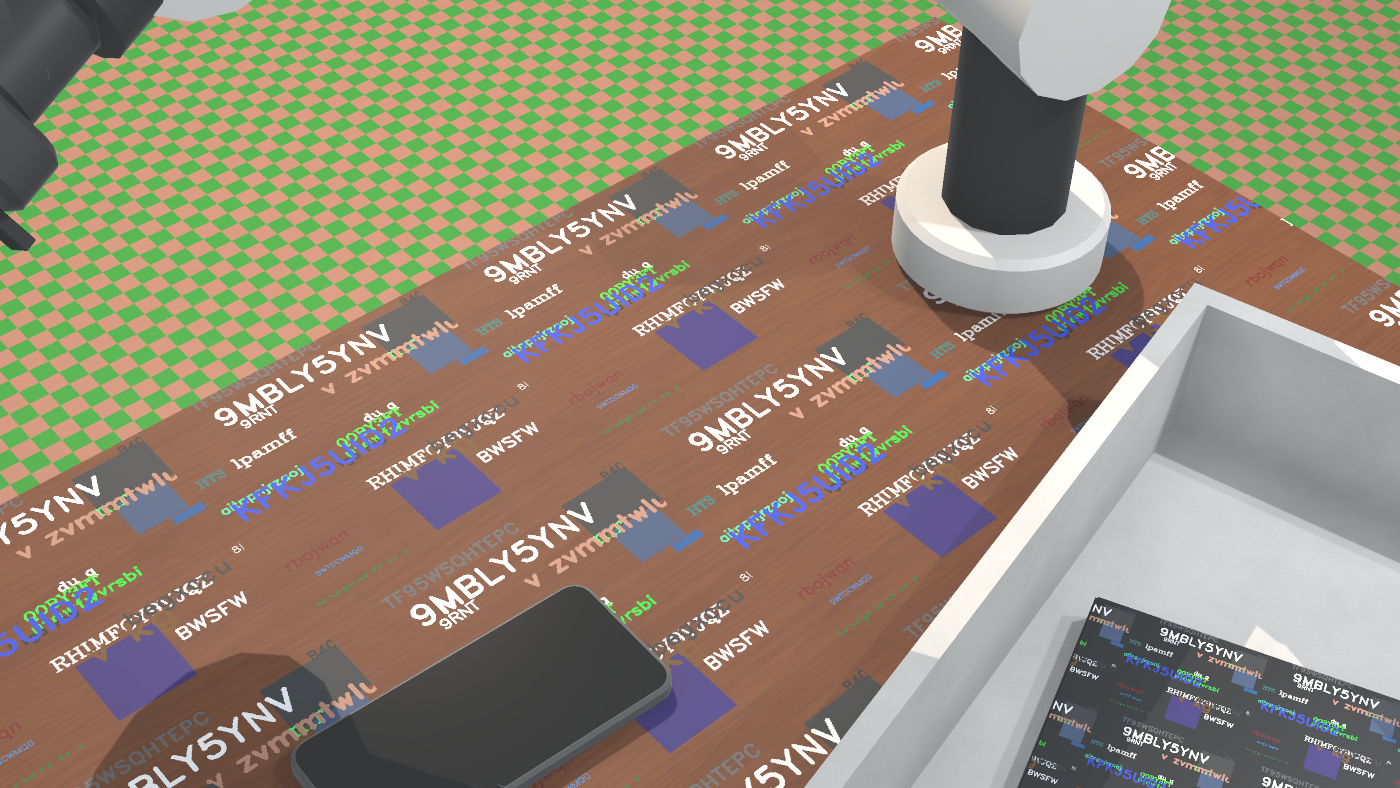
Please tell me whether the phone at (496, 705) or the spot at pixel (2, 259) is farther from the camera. spot at pixel (2, 259)
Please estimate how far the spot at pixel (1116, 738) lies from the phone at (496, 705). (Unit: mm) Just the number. 243
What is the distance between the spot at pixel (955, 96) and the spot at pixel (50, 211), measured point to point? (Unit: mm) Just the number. 1306
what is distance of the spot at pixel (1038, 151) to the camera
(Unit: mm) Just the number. 903
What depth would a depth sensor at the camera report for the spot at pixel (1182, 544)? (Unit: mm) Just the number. 838
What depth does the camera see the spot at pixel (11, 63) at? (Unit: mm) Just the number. 700
